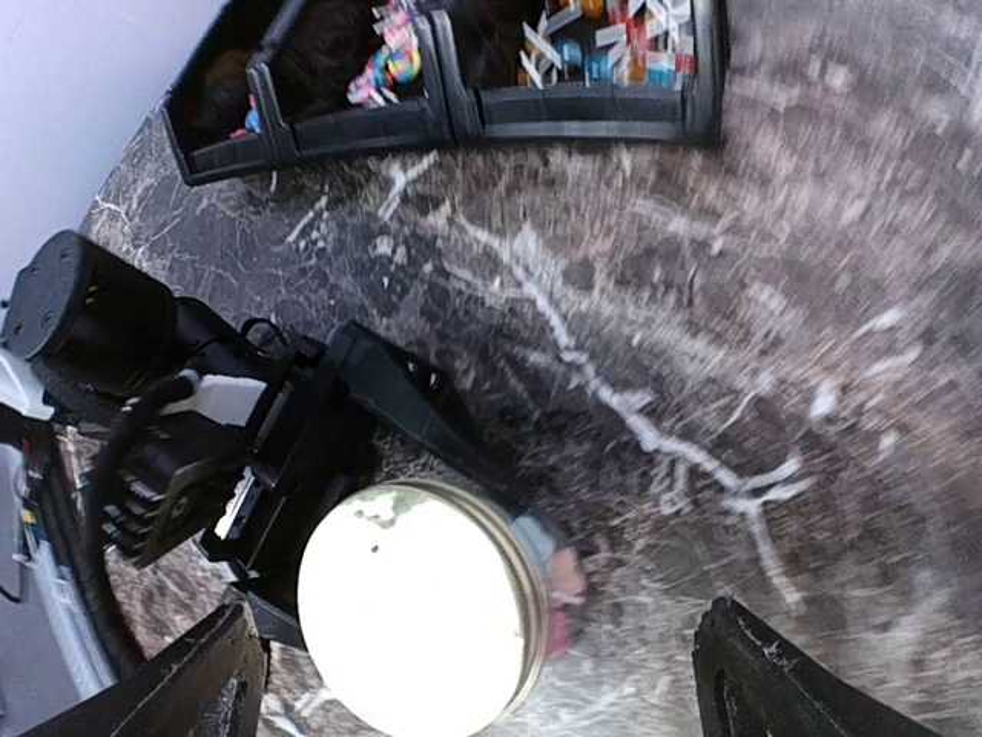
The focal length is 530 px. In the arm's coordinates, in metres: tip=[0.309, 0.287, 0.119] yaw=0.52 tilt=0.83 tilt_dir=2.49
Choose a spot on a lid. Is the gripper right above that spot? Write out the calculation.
Lid: pixel (421, 628)
Spot straight below the gripper: (538, 608)
Offset right in the image ≈ -0.034 m
Offset up in the image ≈ -0.008 m
Image right, in the arm's axes = (cos(yaw), sin(yaw)) = (cos(0.52), sin(0.52)) = (0.868, 0.497)
Image up, in the arm's axes = (-sin(yaw), cos(yaw)) = (-0.497, 0.868)
Move = offset right × image right + offset up × image up = -0.034 × (0.868, 0.497) + (-0.008) × (-0.497, 0.868) = (-0.026, -0.024) m
Target = tip + move = (0.309, 0.287) + (-0.026, -0.024) = (0.283, 0.263) m
Distance to move = √((-0.026)² + (-0.024)²) = 0.035 m
Lined up (within 0.02 m)? 0.035 ≥ 0.02, so no
